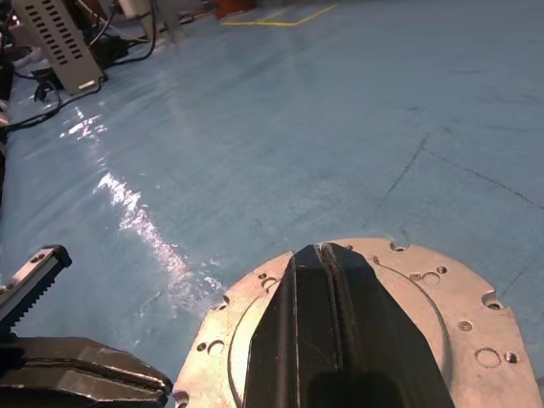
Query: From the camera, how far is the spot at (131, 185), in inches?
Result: 13.7
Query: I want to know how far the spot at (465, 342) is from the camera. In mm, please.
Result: 104
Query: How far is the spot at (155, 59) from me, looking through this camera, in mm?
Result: 800
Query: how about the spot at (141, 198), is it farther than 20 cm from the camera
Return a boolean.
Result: True
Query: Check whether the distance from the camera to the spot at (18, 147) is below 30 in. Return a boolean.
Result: True
